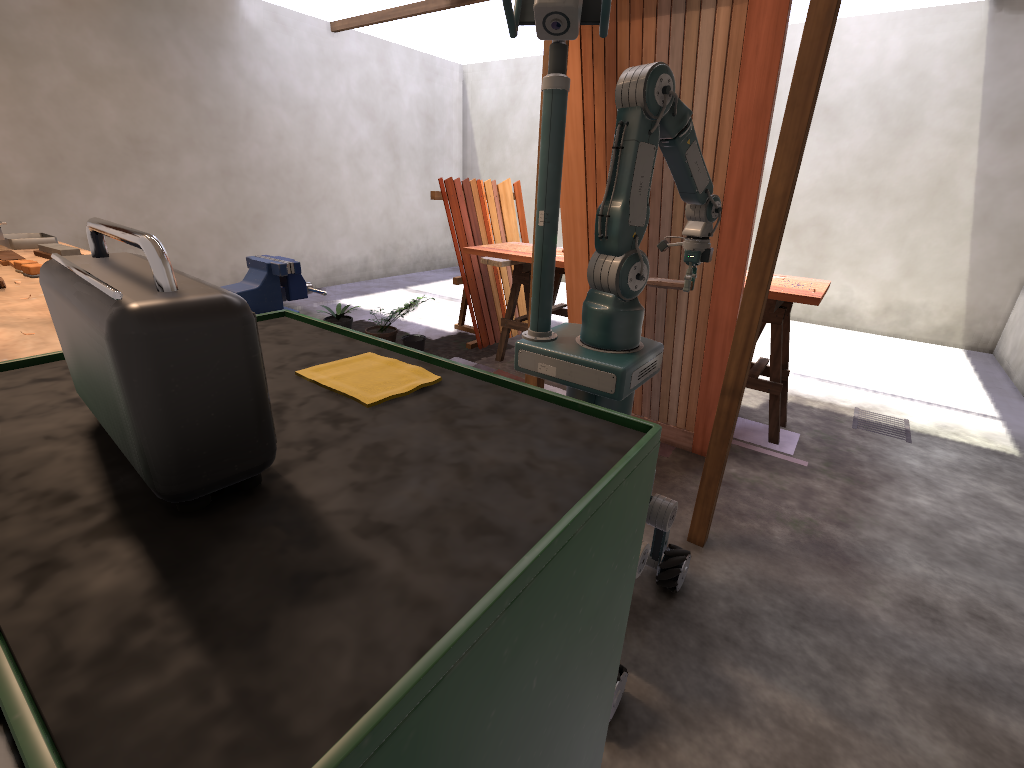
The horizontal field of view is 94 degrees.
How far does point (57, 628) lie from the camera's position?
0.258m

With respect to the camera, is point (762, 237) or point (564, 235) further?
point (564, 235)

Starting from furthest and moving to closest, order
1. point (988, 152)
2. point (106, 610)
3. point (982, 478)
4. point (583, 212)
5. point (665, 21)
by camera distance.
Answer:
point (988, 152) → point (982, 478) → point (583, 212) → point (665, 21) → point (106, 610)

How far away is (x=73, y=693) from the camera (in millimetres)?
227

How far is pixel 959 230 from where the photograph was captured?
4.039 meters

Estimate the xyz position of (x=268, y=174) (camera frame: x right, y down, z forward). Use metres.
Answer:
(-2.384, -2.051, 4.699)

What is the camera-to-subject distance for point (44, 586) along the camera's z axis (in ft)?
0.929

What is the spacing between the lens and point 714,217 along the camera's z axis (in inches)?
47.72

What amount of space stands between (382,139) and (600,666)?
20.423 ft

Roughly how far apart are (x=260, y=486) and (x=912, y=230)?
5523 millimetres

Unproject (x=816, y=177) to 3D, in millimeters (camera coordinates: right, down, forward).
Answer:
(2852, -1934, 4495)

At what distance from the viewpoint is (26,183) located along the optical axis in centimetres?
339.2

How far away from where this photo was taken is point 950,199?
4016 millimetres

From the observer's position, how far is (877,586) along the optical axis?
160.1cm

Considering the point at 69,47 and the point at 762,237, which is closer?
the point at 762,237

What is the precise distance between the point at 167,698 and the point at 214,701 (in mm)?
22

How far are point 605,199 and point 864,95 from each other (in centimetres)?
468.9

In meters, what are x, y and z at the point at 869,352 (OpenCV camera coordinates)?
(3.008, -0.265, 4.038)

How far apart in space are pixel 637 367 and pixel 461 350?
2.670 metres

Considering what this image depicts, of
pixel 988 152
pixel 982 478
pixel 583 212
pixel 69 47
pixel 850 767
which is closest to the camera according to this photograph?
pixel 850 767

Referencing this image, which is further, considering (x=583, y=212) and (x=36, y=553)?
(x=583, y=212)

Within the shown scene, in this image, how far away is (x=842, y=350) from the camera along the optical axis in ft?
13.318

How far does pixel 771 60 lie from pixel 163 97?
4.583 m
